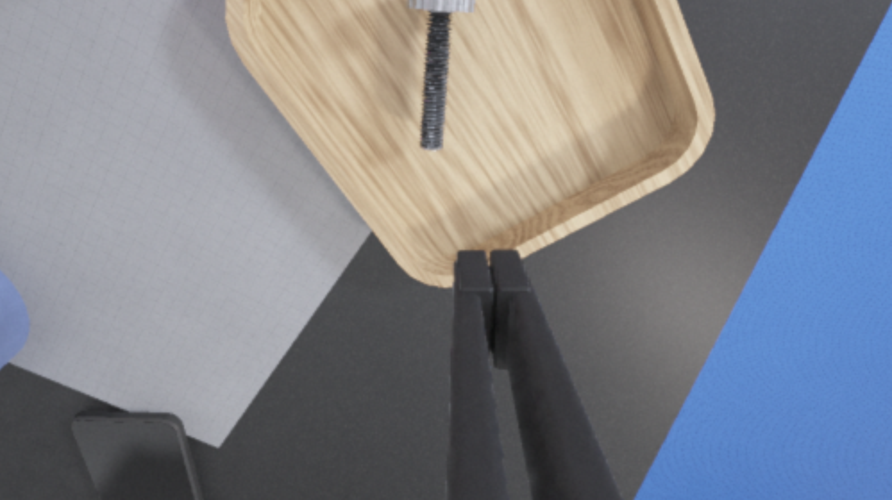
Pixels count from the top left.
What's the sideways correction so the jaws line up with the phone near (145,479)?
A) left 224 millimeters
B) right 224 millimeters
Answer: A) left 224 millimeters
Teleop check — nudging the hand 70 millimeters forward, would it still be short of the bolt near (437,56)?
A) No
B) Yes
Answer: B) Yes
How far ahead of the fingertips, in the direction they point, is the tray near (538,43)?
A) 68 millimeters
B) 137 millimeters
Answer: B) 137 millimeters
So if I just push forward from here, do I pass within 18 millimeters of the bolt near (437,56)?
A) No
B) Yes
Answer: A) No
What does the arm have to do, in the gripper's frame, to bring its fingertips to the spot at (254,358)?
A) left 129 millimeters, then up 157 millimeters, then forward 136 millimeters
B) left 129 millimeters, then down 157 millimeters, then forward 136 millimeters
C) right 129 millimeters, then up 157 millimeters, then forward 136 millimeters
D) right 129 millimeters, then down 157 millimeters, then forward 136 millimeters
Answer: B) left 129 millimeters, then down 157 millimeters, then forward 136 millimeters
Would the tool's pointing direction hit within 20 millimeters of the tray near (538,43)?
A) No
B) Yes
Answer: A) No
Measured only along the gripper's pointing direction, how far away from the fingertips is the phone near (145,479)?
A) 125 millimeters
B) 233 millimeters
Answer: A) 125 millimeters
